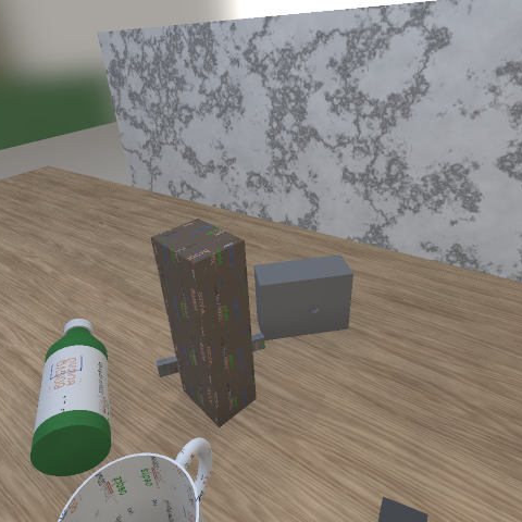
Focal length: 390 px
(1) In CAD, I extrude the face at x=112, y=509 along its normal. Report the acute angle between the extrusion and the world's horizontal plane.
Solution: About 1°.
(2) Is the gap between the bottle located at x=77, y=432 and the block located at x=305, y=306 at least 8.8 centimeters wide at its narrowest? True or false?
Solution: True.
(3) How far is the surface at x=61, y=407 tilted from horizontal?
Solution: About 2°.
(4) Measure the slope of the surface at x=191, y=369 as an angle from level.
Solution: About 90°.
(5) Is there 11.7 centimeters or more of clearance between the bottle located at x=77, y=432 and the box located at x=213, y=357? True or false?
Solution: False.
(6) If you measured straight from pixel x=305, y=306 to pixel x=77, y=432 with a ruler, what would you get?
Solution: About 24.8 centimeters.
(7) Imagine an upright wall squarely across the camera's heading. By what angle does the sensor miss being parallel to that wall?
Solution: About 31°.
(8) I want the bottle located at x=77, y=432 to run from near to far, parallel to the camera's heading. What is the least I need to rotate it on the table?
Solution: About 19°.
